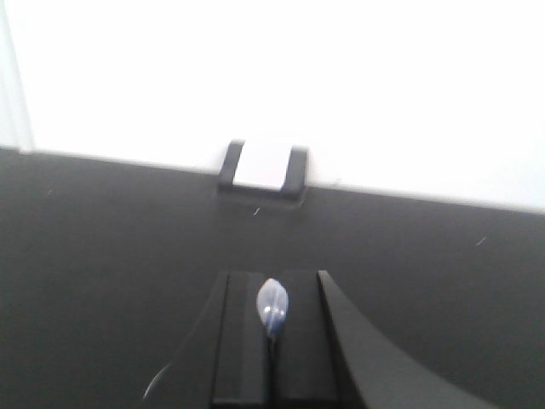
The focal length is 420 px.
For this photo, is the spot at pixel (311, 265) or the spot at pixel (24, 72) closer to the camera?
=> The spot at pixel (311, 265).
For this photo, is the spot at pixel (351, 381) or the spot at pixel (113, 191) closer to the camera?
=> The spot at pixel (351, 381).
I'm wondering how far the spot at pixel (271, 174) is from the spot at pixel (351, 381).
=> Approx. 63.0 centimeters.
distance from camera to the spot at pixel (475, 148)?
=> Approx. 67.5 centimeters.
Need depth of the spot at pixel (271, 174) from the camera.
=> Approx. 69.8 centimeters.
